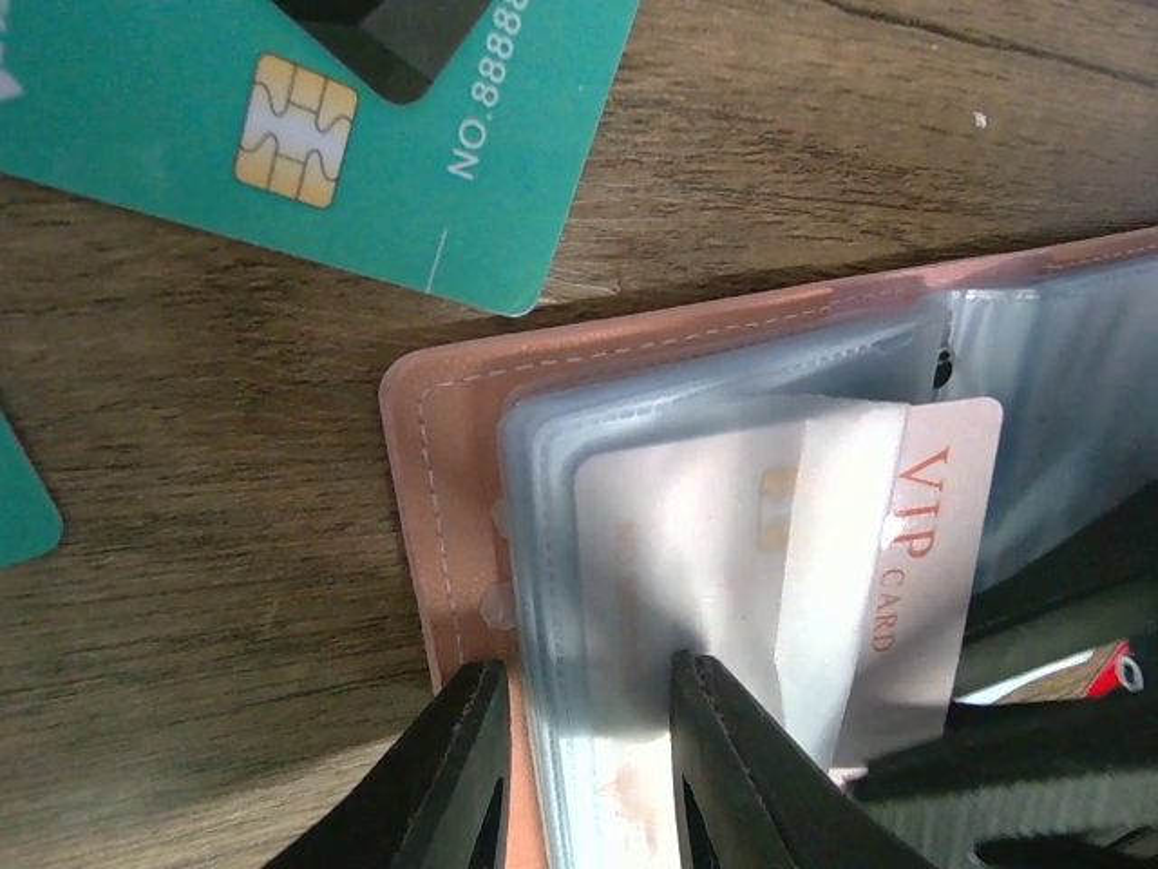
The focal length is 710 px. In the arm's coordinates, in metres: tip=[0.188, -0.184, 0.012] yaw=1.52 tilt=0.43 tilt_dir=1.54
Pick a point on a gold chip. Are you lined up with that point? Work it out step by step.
Gold chip: at (295, 145)
Spot straight below the gripper: (590, 699)
Gap right in the image: about -0.026 m
Gap up in the image: about 0.070 m
Image right, in the arm's axes = (cos(yaw), sin(yaw)) = (cos(1.52), sin(1.52)) = (0.051, 0.999)
Image up, in the arm's axes = (-sin(yaw), cos(yaw)) = (-0.999, 0.051)
Move = gap right * image right + gap up * image up = -0.026 * (0.051, 0.999) + 0.070 * (-0.999, 0.051) = (-0.071, -0.022) m
Target = tip + move = (0.188, -0.184) + (-0.071, -0.022) = (0.117, -0.206) m
Length of the move = sqrt((-0.071)^2 + (-0.022)^2) = 0.074 m
Lined up (within 0.02 m)? 0.074 >= 0.02, so no
